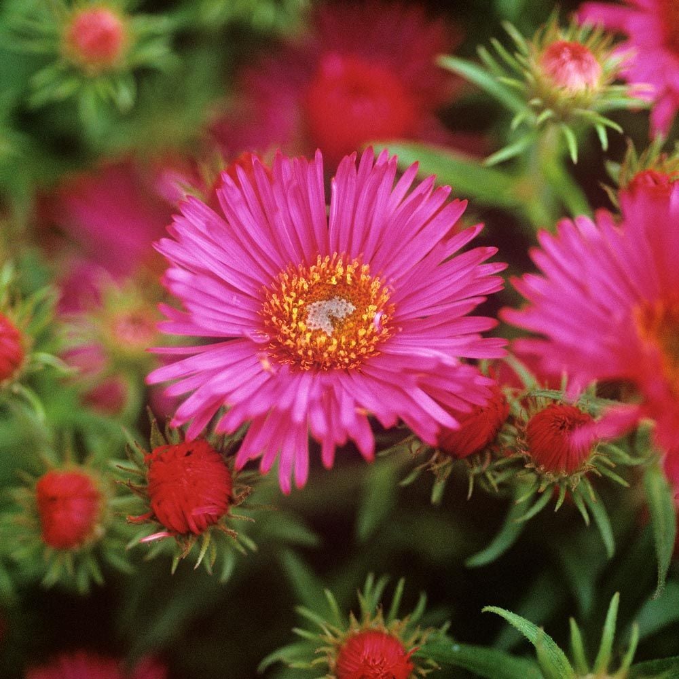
Q: what is distance between the yellow flower center at column 326, row 314 and the small red bud at column 188, row 486
Use inches.
A: about 1.3 inches
Q: How much jaw opening does the yellow flower center at column 326, row 314 require, in inches?
A: about 0.6 inches
Q: depth from camera for the green leaf at column 462, row 173
Use inches.
A: about 6.5 inches
Q: Width across the green leaf at column 462, row 173, please. Use inches.
A: about 0.2 inches
Q: Give me the width of the small red bud at column 188, row 486, please. Use inches.
A: about 0.4 inches
